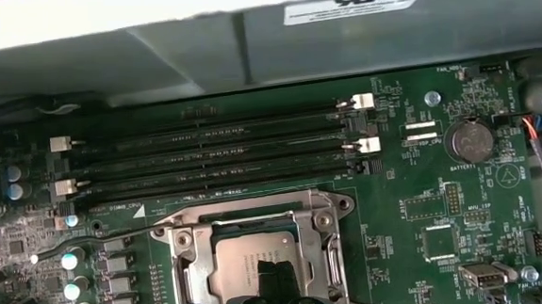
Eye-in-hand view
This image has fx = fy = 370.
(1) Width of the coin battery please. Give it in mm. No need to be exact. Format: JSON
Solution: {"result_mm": 23}
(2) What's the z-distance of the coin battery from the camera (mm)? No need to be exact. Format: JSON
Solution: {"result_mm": 182}
